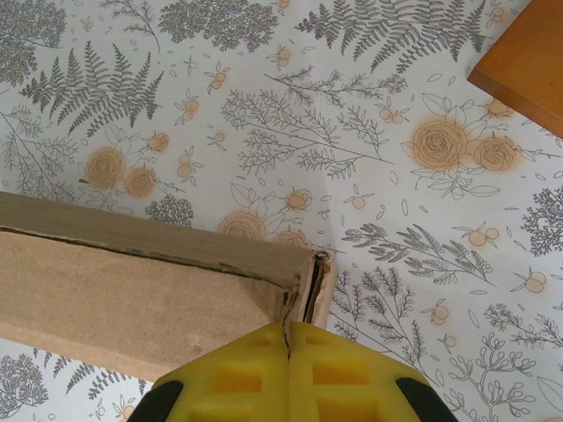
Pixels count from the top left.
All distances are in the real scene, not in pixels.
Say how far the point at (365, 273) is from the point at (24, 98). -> roughly 37.5 centimeters
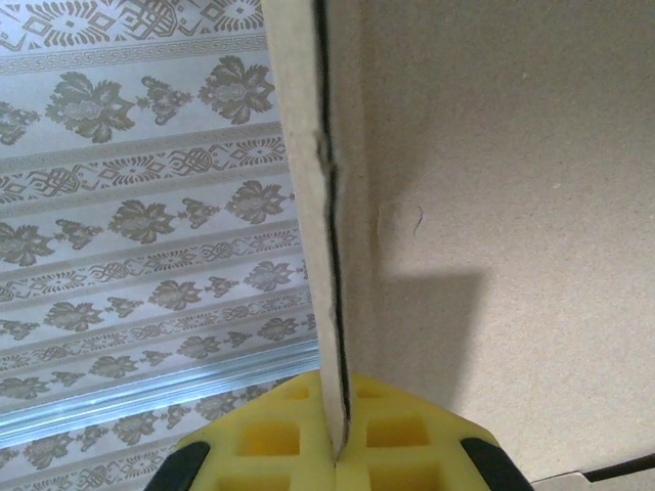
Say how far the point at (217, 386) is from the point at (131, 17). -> roughly 58.1 centimeters
